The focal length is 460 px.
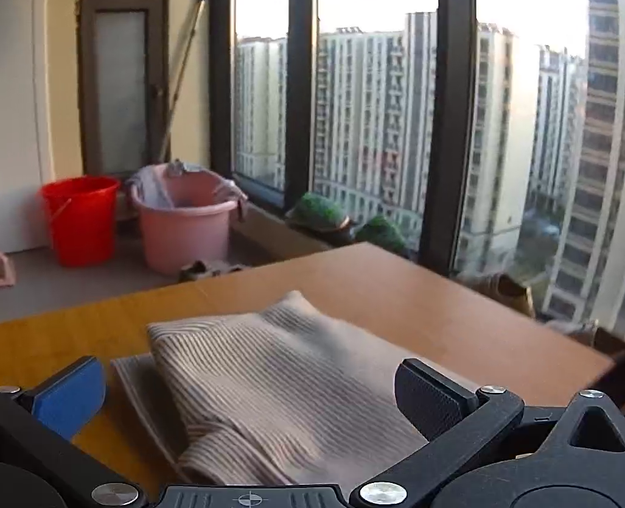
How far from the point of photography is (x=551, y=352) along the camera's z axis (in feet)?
1.25

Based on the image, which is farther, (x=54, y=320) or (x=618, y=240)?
(x=618, y=240)

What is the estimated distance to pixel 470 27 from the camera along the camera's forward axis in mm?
957

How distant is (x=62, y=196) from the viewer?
5.073 ft

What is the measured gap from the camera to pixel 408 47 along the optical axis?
1163mm

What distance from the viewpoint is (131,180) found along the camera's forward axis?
1693 millimetres

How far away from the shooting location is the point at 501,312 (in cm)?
45.5

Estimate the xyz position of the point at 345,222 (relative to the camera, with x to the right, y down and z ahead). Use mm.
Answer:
(109, -102, 1465)

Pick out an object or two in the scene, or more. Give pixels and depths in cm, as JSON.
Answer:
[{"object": "red bucket", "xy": [81, 218], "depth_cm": 158.5}, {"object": "finely striped garment", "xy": [277, 380], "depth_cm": 28.3}, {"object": "wooden table", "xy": [429, 295], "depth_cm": 48.9}, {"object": "pink tub", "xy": [186, 215], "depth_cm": 154.5}]

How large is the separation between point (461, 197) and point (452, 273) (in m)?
0.20

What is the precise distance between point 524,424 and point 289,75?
1625mm

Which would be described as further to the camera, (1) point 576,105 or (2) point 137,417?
(1) point 576,105

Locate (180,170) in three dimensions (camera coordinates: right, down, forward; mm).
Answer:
(-556, -358, 1856)

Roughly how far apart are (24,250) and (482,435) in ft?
6.94

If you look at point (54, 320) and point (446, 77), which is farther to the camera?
point (446, 77)

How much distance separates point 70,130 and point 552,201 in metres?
1.85

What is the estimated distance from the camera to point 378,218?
1.31m

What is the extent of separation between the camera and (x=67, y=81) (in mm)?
1667
